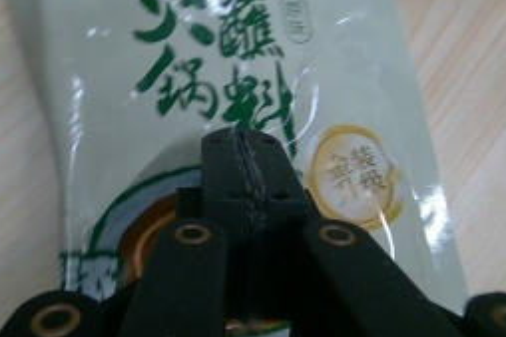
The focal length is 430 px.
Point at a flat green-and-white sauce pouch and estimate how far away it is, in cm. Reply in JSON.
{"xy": [206, 48], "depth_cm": 12.6}
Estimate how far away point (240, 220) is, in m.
0.077
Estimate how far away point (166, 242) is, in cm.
7.0
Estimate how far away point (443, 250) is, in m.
0.124
